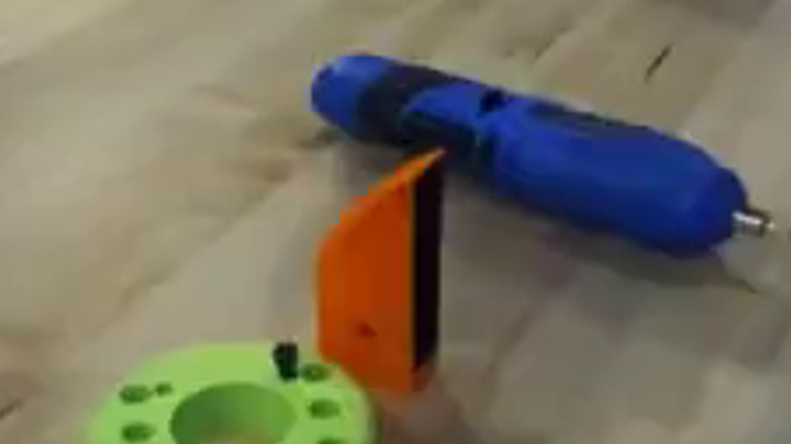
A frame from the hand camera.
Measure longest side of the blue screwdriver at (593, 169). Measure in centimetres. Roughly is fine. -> ~22 centimeters
